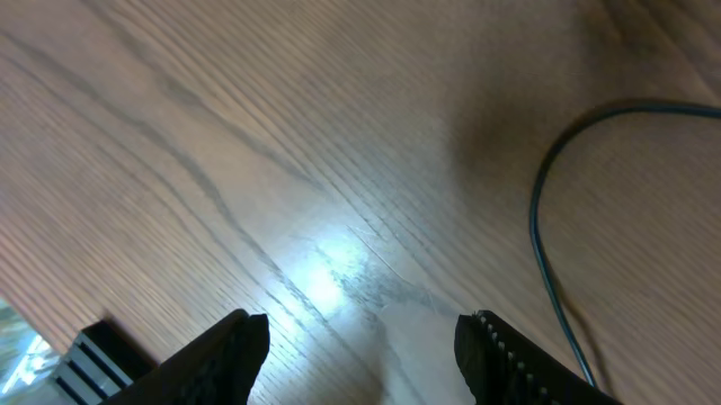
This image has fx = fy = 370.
The point at column 30, row 42 sits 291 millimeters from the camera.
The point at column 628, row 87 sits 211 millimeters from the camera.
The point at column 694, row 91 sits 205 millimeters from the camera.
